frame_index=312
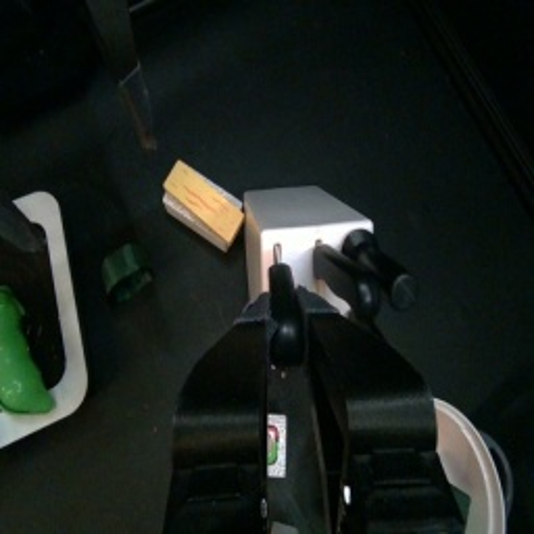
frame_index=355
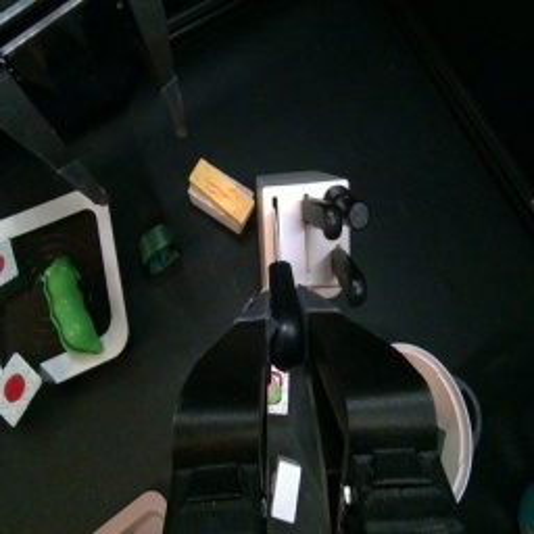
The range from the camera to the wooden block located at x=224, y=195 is 369 mm.
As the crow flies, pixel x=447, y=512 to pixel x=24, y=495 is 398 mm.
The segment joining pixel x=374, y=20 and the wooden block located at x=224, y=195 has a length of 325 mm.
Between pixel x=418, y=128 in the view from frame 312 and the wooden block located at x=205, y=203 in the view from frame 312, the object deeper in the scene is pixel x=418, y=128 in the view from frame 312.
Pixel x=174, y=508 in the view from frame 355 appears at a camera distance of 68 mm.
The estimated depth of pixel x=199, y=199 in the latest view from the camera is 380 mm.
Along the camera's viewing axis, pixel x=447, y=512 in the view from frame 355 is 65 mm out.
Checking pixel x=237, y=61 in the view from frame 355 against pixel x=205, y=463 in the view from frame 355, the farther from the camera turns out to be pixel x=237, y=61 in the view from frame 355.
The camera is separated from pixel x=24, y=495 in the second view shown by 319 mm.
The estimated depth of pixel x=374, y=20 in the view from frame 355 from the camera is 489 mm.
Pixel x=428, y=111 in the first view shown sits 388 mm from the camera.
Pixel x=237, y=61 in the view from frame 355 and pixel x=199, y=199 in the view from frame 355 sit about 181 mm from each other.
